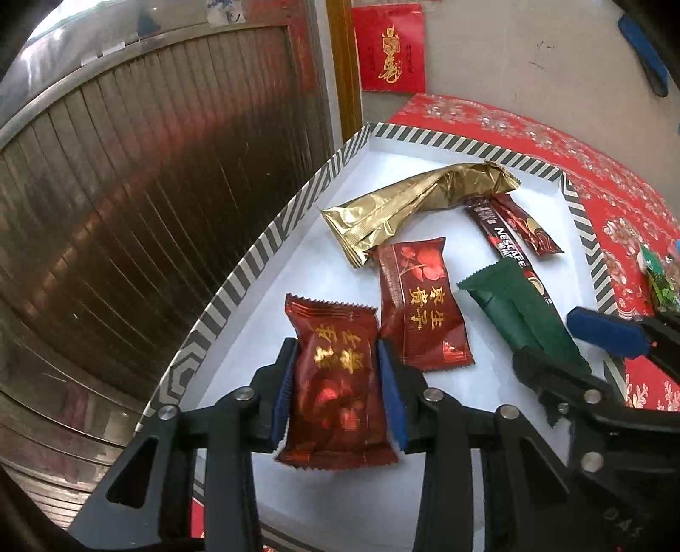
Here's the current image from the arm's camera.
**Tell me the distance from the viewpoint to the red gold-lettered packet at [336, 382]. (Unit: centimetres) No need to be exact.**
9

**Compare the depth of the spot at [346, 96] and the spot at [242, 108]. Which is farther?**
spot at [346, 96]

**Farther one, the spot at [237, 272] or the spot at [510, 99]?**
spot at [510, 99]

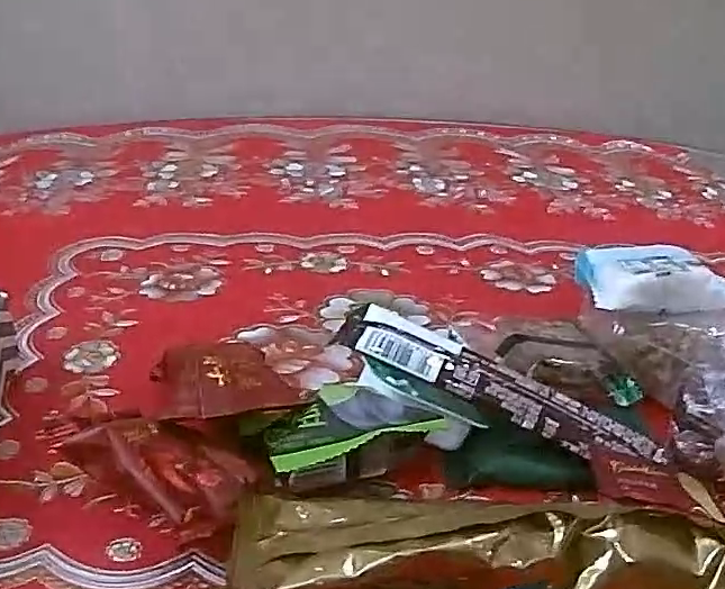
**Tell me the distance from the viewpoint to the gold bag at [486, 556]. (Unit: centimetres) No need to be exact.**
19

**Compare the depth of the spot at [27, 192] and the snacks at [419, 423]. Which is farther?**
spot at [27, 192]

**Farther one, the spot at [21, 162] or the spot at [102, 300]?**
spot at [21, 162]

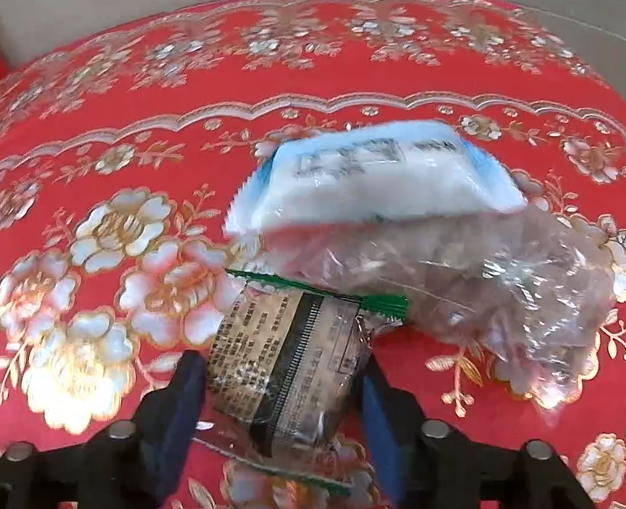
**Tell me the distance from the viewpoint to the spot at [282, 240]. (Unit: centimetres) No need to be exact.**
11

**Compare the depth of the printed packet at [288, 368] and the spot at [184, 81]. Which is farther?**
spot at [184, 81]

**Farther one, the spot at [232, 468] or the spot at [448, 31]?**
spot at [448, 31]

